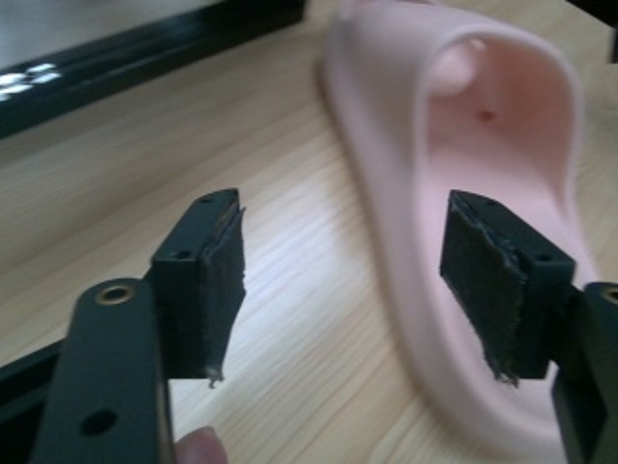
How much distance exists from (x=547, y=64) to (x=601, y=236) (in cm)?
10.9

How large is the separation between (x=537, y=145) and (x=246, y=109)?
15.2 centimetres

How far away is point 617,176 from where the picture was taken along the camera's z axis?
0.264 m

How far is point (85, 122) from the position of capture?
0.672 feet

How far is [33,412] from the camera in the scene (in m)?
0.067

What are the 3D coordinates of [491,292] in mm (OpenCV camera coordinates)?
(38, 13, 87)

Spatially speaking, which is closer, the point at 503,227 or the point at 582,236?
the point at 503,227

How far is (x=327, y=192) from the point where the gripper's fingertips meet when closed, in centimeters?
10.3

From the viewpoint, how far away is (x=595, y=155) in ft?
0.894

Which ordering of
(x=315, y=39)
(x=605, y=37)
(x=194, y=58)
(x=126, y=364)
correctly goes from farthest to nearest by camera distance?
(x=605, y=37) → (x=315, y=39) → (x=194, y=58) → (x=126, y=364)

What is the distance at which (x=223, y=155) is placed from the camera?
21.0 cm

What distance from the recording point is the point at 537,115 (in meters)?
0.198

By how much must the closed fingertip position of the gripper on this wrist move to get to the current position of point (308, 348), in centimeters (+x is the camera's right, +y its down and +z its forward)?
(-0.7, 5.0, 5.5)

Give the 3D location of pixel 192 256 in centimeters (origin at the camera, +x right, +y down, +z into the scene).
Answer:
(-2.1, 0.4, 7.7)

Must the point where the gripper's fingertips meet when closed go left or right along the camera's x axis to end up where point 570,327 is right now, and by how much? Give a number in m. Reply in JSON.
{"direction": "right", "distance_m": 0.041}

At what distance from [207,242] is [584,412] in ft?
0.239

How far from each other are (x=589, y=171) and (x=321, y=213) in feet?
0.610

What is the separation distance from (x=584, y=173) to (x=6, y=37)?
13.51 inches

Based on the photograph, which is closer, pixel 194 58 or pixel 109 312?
pixel 109 312

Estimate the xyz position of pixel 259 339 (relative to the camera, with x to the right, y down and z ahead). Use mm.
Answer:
(-19, 41, 162)

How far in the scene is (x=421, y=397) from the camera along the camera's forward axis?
0.528 feet

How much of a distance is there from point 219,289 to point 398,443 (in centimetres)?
10.4

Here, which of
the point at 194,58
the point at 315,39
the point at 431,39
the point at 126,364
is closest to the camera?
the point at 126,364

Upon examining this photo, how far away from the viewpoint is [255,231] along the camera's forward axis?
0.189m

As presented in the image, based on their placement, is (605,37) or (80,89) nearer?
(80,89)

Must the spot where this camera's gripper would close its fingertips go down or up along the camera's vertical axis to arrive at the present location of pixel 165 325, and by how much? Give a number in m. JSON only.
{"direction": "down", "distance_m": 0.022}

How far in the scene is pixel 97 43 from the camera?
0.220 meters
